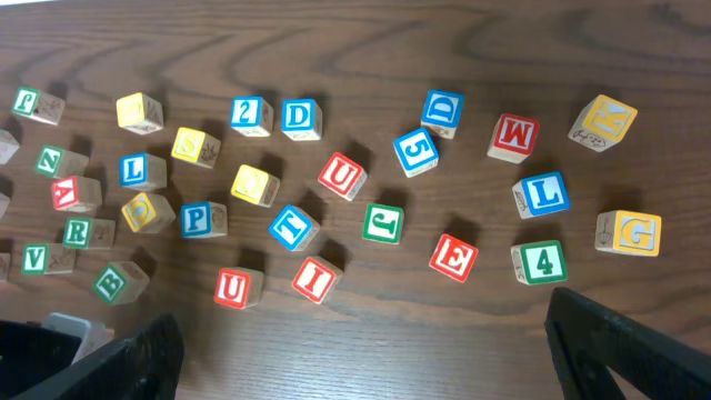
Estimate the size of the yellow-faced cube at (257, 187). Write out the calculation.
Real size ≈ 3.8 cm
Endpoints: (236, 178), (275, 194)
Size in the image = √((275 - 236)² + (194 - 178)²) = 42 px
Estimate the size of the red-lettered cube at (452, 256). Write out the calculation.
Real size ≈ 3.0 cm
Endpoints: (436, 249), (471, 266)
Size in the image = √((471 - 436)² + (266 - 249)²) = 39 px
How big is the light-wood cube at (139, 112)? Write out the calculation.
Real size ≈ 4.2 cm
Endpoints: (137, 93), (142, 134)
Size in the image = √((142 - 137)² + (134 - 93)²) = 41 px
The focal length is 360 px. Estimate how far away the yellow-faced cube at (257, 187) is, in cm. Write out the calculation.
Distance = focal length × real size / size in the image = 360 × 3.8 / 42 = 32.6 cm
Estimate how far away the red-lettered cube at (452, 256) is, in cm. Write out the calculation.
Distance = focal length × real size / size in the image = 360 × 3.0 / 39 = 27.7 cm
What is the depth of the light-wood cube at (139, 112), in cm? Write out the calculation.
Distance = focal length × real size / size in the image = 360 × 4.2 / 41 = 36.9 cm
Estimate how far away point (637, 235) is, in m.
0.26
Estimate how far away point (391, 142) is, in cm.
33.9
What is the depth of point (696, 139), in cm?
29.3
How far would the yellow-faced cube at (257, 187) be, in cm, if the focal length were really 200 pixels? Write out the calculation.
Distance = focal length × real size / size in the image = 200 × 3.8 / 42 = 18.1 cm
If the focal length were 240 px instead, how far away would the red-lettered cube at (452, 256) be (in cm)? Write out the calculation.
Distance = focal length × real size / size in the image = 240 × 3.0 / 39 = 18.5 cm
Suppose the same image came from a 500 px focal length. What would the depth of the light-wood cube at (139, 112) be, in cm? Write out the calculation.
Distance = focal length × real size / size in the image = 500 × 4.2 / 41 = 51.2 cm
